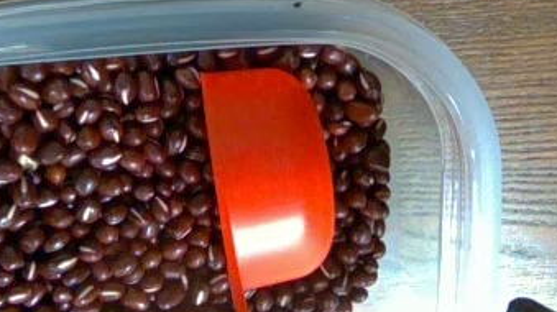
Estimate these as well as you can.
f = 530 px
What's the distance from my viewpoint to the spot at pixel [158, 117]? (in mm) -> 135 mm
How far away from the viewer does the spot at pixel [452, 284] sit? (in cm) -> 13.1 cm
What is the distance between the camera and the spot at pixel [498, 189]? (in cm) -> 12.1 cm
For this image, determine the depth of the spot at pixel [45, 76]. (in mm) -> 123 mm
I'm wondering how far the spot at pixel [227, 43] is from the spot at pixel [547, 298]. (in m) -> 0.179 m
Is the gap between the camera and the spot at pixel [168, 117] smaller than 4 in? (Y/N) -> N
